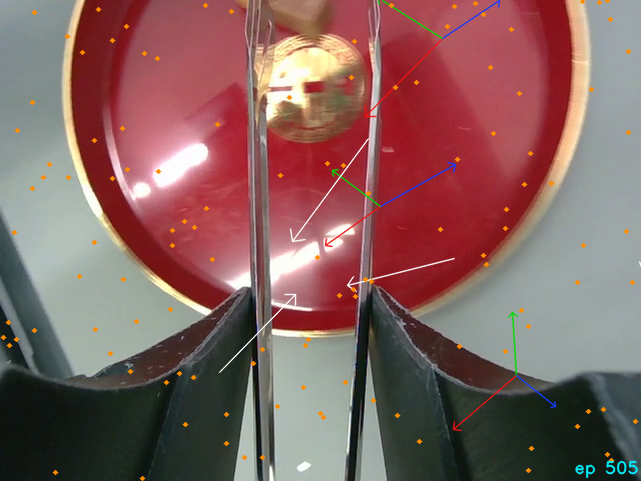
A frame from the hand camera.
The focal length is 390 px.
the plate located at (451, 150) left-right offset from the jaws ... right: 8.3 centimeters
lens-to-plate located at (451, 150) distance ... 23.7 centimeters
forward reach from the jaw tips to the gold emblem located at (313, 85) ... 15.4 centimeters
